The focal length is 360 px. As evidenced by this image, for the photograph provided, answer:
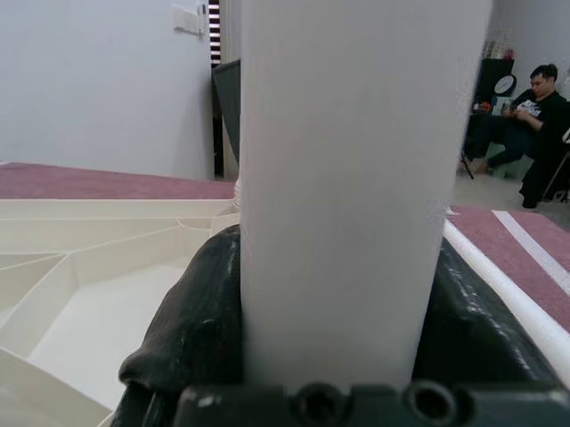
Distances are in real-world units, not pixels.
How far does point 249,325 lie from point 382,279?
2.4 cm

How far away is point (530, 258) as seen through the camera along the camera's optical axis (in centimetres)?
37.9

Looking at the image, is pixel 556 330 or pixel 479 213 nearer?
pixel 556 330

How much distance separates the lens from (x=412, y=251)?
0.186 feet

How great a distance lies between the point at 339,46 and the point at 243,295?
43 mm

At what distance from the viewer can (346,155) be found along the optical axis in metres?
0.054

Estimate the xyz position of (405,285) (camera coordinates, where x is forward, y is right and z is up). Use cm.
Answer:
(5.8, 1.9, -1.2)

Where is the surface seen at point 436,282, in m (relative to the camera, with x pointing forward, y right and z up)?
(0.062, 0.026, -0.013)

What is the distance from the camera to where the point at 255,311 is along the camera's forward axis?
62 mm

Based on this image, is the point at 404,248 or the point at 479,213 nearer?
the point at 404,248

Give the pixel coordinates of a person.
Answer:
[525,107]

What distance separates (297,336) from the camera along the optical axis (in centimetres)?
6.0

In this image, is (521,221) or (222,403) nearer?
(222,403)

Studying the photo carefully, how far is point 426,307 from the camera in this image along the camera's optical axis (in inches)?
2.42

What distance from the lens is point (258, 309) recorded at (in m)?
0.061

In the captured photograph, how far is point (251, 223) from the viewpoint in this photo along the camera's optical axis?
2.32 inches
